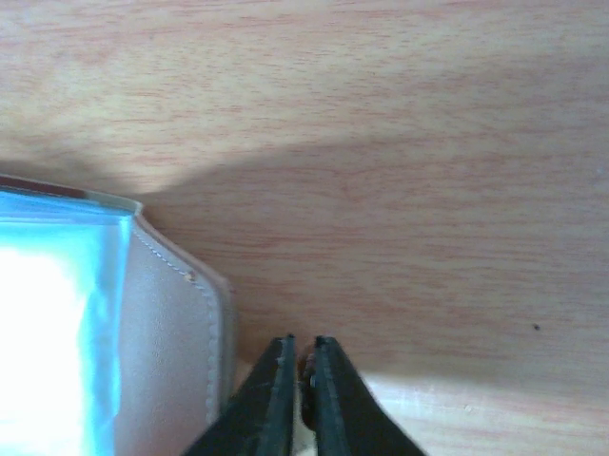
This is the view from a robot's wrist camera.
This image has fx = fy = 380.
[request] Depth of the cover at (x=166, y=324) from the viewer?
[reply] Around 103 millimeters
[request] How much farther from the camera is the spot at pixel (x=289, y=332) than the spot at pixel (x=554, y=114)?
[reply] Around 22 millimeters
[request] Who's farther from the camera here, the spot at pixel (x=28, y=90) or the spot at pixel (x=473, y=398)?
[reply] The spot at pixel (x=28, y=90)
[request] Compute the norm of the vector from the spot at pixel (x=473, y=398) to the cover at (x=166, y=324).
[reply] Around 91 millimeters
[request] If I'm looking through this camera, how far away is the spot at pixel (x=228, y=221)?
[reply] Around 120 millimeters
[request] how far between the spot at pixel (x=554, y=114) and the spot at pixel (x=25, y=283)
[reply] Around 169 millimeters
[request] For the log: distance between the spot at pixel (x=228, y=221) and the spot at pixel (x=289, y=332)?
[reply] Around 40 millimeters
